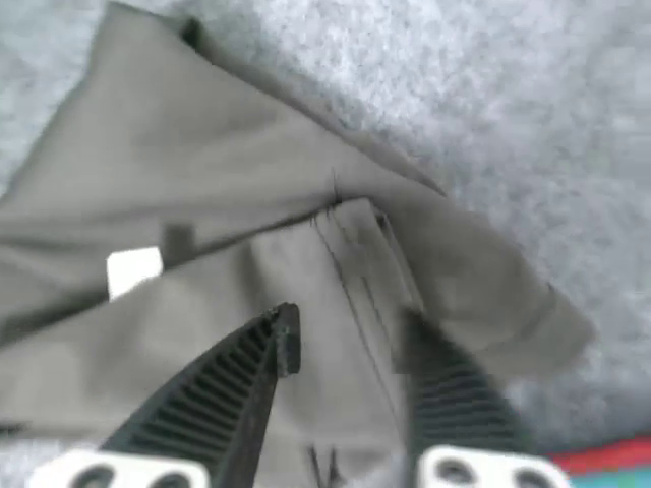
Query: Give me the range from the camera to the olive shirt located at (203,203). Use cm. A rough figure will do. Leave out the unit.
Result: 15
Query: Depth estimate for point (573,429), please. Use cm. A rough figure will do. Leave out the unit.
Result: 20
Query: farther from camera: point (532,250) or point (221,17)?
Result: point (532,250)
Query: Looking at this photo, what's the depth of point (539,88)? Use cm. A rough figure will do. Leave out the unit.
Result: 16
Query: i need the depth for point (375,121)
Use cm. A rough figure will do. Leave out the unit.
Result: 16
Query: Point (394,57) is less than 10 centimetres from camera, true?
Result: no
Query: How far is point (352,106) from me, looking through this camera? Use cm. A rough figure will do. Leave out the unit.
Result: 16
